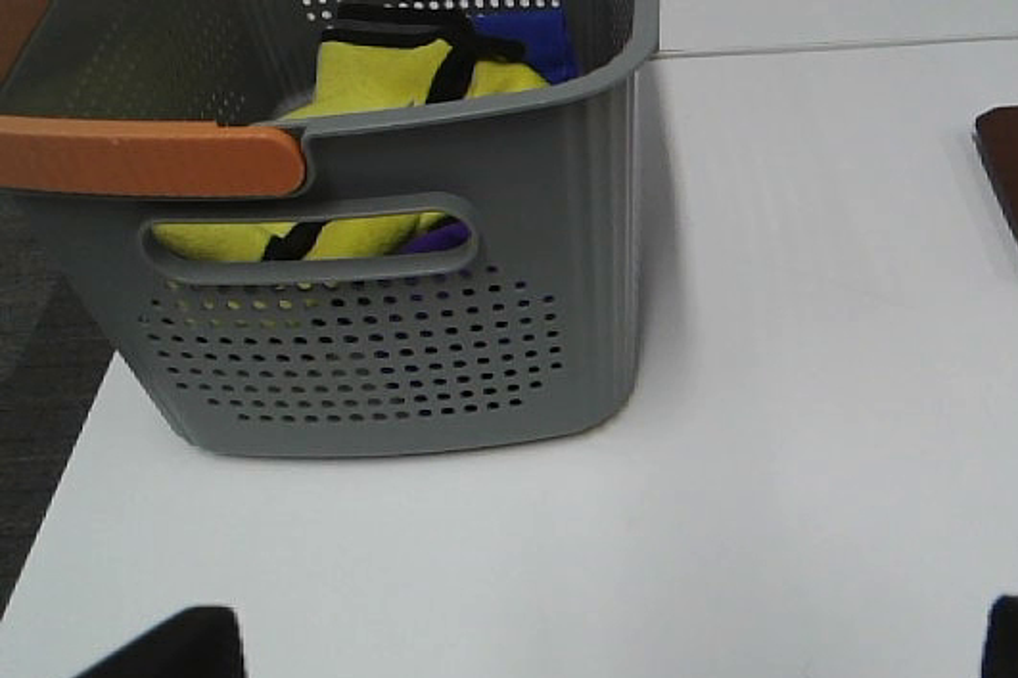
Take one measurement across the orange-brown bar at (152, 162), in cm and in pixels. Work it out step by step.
Real size ≈ 2.3 cm
Edges: (151, 195), (154, 120)
Size in pixels = √((154 − 151)² + (195 − 120)²) = 75 px
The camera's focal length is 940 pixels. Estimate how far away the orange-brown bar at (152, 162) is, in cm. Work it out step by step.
Distance = focal length × real size ÷ size in pixels = 940 × 2.3 ÷ 75 = 28.8 cm
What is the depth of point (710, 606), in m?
0.38
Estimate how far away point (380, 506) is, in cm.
42.3
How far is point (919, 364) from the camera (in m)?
0.46
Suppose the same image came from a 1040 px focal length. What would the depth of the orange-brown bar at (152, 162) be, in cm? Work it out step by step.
Distance = focal length × real size ÷ size in pixels = 1040 × 2.3 ÷ 75 = 31.9 cm
